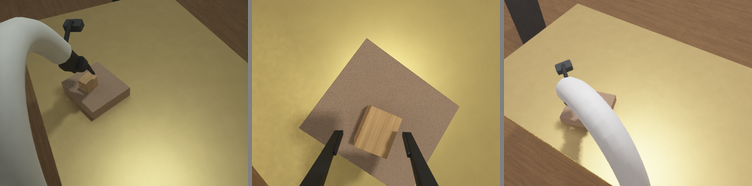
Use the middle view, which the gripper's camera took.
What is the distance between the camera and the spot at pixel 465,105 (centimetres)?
about 28.0 cm
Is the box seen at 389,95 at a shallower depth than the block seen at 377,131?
nope
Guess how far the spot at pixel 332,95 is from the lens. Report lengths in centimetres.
about 20.5 cm
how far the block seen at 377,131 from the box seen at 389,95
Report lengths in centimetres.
about 6.7 cm
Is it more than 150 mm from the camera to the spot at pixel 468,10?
yep
